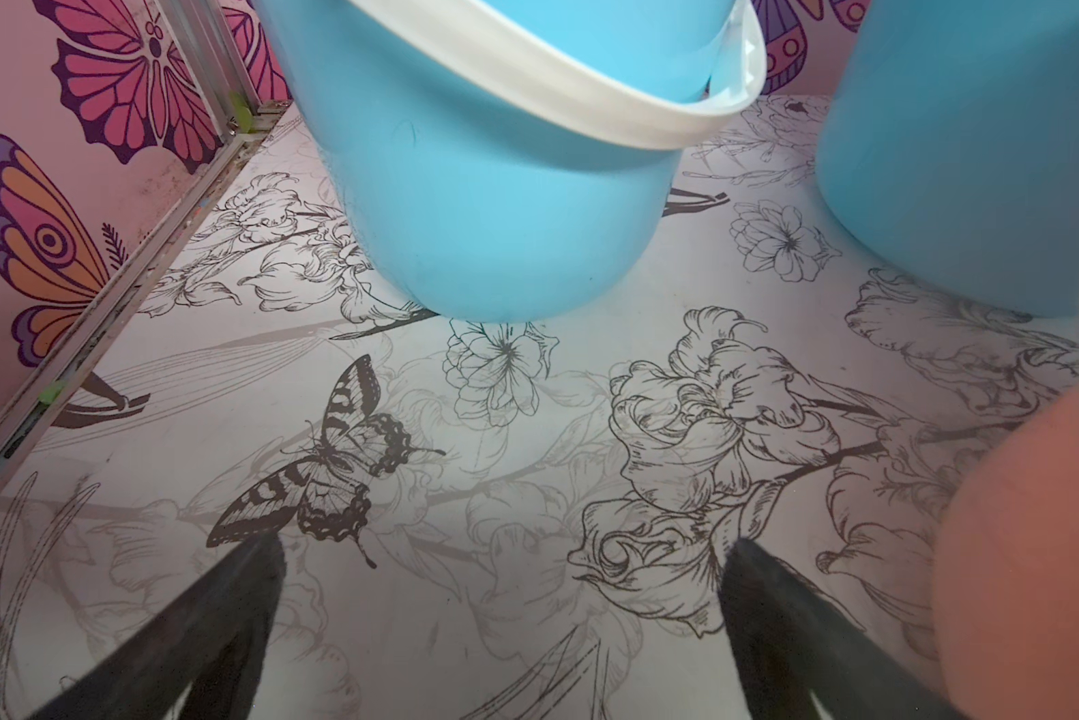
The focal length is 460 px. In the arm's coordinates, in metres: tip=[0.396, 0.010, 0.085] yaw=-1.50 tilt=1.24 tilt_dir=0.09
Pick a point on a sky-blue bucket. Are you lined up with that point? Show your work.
Sky-blue bucket: pixel (503, 215)
Going straight down, the gripper lands at: (512, 641)
Error right in the image: about 0.001 m
Error up in the image: about 0.101 m
Image right, in the arm's axes = (cos(yaw), sin(yaw)) = (cos(-1.50), sin(-1.50)) = (0.071, -0.997)
Image up, in the arm's axes = (-sin(yaw), cos(yaw)) = (0.997, 0.071)
Move = error right * image right + error up * image up = 0.001 * (0.071, -0.997) + 0.101 * (0.997, 0.071) = (0.101, 0.006) m
Target = tip + move = (0.396, 0.010) + (0.101, 0.006) = (0.497, 0.016) m
Distance to move = sqrt(0.101^2 + 0.006^2) = 0.101 m
Lined up (within 0.02 m)? 0.101 >= 0.02, so no
